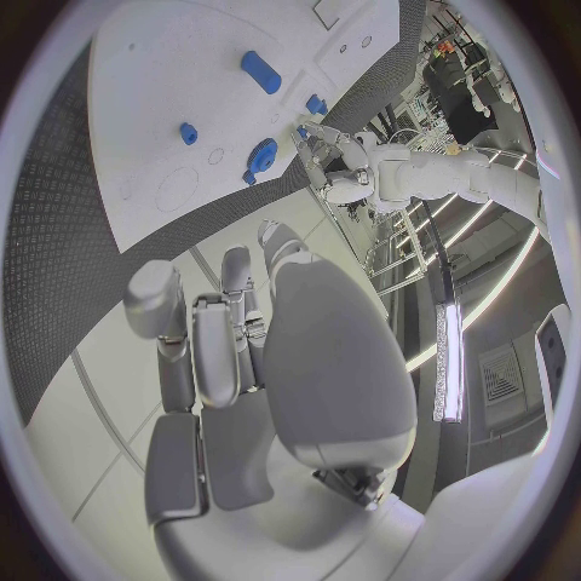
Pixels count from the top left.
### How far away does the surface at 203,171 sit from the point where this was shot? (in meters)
It's about 0.189 m away.

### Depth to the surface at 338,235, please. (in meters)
Its depth is about 1.157 m.

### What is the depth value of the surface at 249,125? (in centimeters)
Depth: 17.5 cm.

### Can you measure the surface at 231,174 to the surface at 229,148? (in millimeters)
Somewhere around 63 mm.

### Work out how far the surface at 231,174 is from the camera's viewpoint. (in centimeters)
About 24.9 cm.

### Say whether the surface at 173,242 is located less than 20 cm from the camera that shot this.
No.

